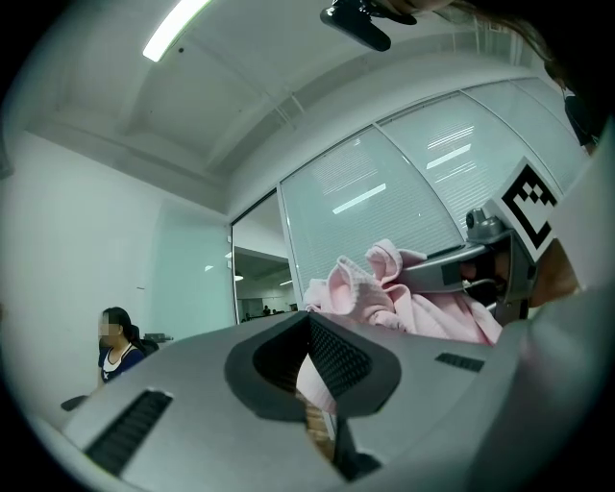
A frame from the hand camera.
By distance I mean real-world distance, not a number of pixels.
1. I'm wondering how far the point at x=212, y=322 is from the point at x=231, y=118.
approx. 8.6 feet
2. As seen in the photo, which lies farther from the camera: the point at x=233, y=268 or the point at x=328, y=165?
the point at x=233, y=268
3. Please tell me whether the point at x=212, y=322 or the point at x=291, y=112 is farther from the camera.
the point at x=291, y=112
